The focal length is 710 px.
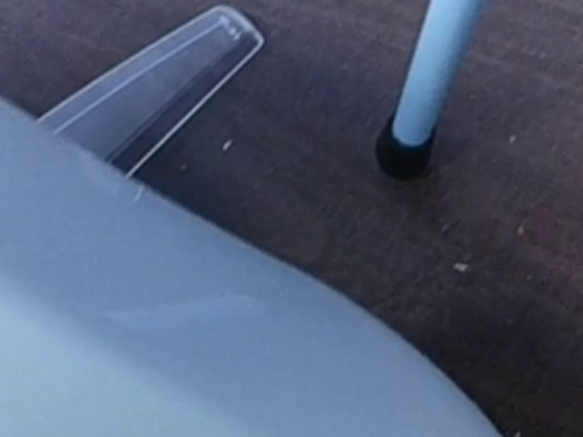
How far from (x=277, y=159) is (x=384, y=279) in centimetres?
7.6

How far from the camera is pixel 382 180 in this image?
10.22 inches

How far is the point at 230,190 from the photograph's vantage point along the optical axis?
285 mm

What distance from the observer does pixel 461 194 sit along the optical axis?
0.243 m

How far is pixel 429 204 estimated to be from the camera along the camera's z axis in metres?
0.246

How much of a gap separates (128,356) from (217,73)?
10.39 inches

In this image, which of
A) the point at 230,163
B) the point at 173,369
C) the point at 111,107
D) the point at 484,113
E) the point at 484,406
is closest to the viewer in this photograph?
the point at 173,369

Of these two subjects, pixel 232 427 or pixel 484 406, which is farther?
pixel 484 406

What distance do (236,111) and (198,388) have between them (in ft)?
0.774

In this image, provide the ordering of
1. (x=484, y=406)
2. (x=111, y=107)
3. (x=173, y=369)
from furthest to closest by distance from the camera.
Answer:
(x=111, y=107) → (x=484, y=406) → (x=173, y=369)

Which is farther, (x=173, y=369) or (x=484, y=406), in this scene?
(x=484, y=406)

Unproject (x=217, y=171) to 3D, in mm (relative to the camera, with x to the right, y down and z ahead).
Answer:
(-31, -19, 294)

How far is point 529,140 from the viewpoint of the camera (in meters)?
0.245

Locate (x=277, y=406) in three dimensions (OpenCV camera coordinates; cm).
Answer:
(-0.2, 2.5, 9.2)

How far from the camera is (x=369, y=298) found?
0.234 m

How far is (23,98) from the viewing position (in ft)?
1.277

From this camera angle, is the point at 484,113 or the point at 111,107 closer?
the point at 484,113

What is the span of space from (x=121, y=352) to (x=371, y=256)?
0.551 feet

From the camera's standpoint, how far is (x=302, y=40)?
1.058ft

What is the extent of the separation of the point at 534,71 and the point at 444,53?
9.9 centimetres

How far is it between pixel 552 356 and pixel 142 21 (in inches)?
11.47

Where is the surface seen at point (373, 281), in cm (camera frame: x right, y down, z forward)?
(2.8, 2.1, 23.7)

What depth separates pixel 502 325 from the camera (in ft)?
0.689
